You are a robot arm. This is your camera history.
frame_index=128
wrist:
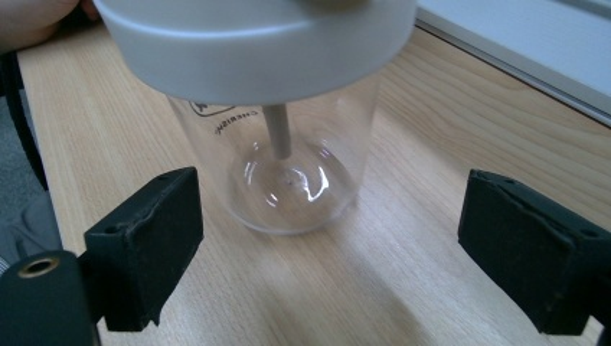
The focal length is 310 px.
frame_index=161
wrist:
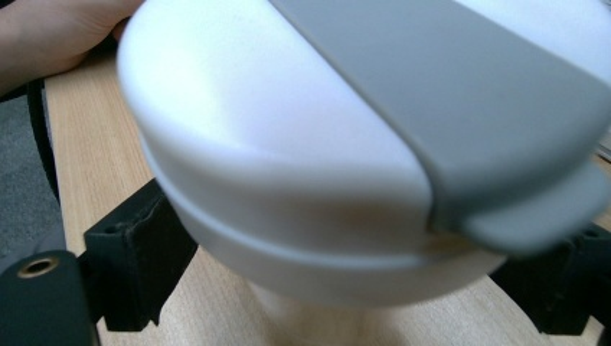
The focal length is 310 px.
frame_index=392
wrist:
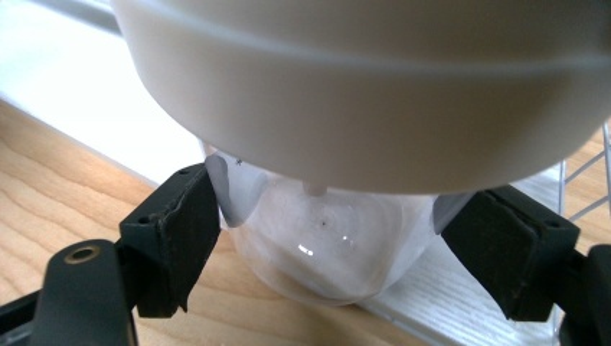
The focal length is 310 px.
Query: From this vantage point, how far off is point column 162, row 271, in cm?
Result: 6.7 cm
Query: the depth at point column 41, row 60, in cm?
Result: 19.4 cm
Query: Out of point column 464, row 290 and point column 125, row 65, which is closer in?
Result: point column 464, row 290
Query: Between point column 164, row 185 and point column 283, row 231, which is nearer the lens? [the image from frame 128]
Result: point column 164, row 185
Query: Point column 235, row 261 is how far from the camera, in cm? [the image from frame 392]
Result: 13.7 cm
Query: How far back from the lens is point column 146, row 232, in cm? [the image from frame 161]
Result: 6.6 cm
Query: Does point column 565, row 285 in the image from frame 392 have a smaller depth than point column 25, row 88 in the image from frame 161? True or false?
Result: true
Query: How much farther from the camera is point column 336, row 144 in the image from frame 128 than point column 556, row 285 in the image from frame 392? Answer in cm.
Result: 10.6 cm
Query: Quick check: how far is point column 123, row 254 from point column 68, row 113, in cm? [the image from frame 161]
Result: 21.6 cm
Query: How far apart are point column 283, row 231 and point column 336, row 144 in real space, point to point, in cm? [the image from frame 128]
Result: 5.8 cm
